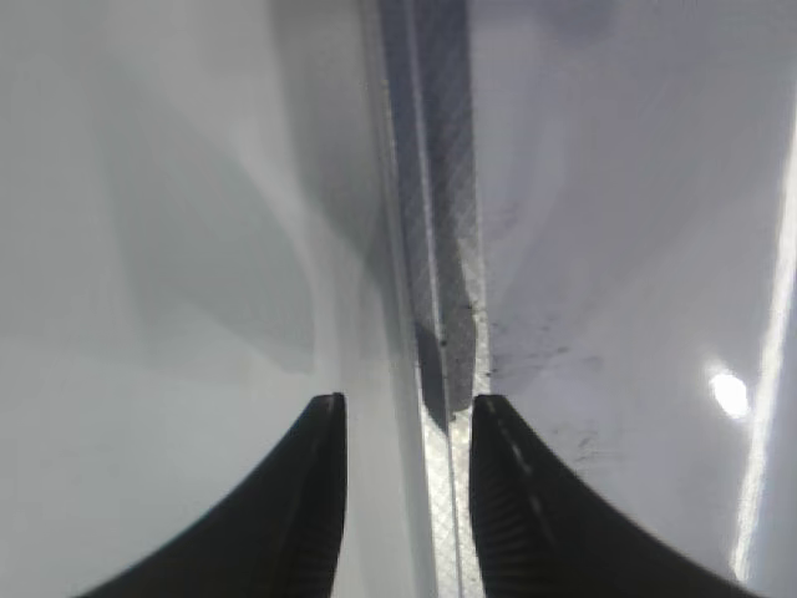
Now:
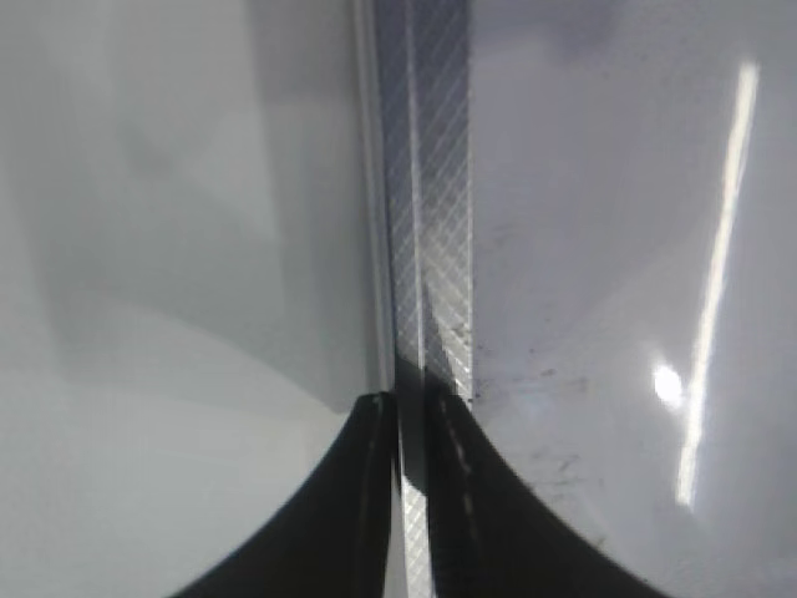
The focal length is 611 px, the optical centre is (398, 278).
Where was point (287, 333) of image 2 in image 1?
[318, 311]
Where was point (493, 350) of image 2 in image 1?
[510, 329]
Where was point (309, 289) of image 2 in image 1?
[338, 271]
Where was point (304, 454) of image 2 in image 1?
hidden
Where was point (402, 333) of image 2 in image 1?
[419, 308]
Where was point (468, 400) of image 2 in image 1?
[487, 375]
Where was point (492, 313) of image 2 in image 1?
[508, 294]
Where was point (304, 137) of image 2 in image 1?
[333, 131]
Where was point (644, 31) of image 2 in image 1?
[650, 26]
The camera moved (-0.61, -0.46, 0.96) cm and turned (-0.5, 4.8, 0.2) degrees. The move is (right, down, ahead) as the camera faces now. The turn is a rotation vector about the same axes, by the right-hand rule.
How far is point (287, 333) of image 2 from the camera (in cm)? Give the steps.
Same point in image 1: (318, 311)
Lens distortion: small
With the camera's turn undone = (318, 311) rotated by (0.5, -4.8, -0.2) degrees = (265, 306)
Shift in y = 306 - 333 = -27 px
Pixels from centre = 306 - 278 = 28 px
Depth = (focal length * move down - pixels from centre * move ahead) / shift = (611 * (-0.46) - 28 * 0.96) / (-27) = (-281.06 - 26.88) / (-27) = -307.94 / (-27) = 11.4 cm
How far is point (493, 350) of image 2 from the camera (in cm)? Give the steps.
Same point in image 1: (510, 329)
Lens distortion: small
With the camera's turn undone = (510, 329) rotated by (0.5, -4.8, -0.2) degrees = (458, 323)
Shift in x = 458 - 493 = -35 px
Pixels from centre = 458 - 398 = 60 px
Depth = (focal length * move right - pixels from centre * move ahead) / shift = (611 * (-0.61) - 60 * 0.96) / (-35) = (-372.71 - 57.6) / (-35) = -430.31 / (-35) = 12.3 cm
